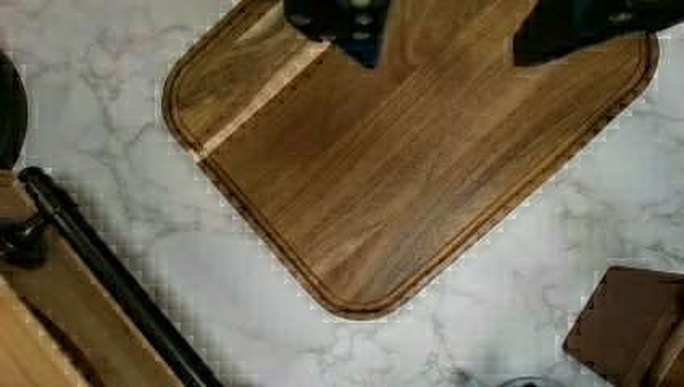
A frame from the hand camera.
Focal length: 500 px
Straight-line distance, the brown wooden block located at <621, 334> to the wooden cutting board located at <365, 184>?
0.232 m

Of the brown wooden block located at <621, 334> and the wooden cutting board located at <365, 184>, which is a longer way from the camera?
the wooden cutting board

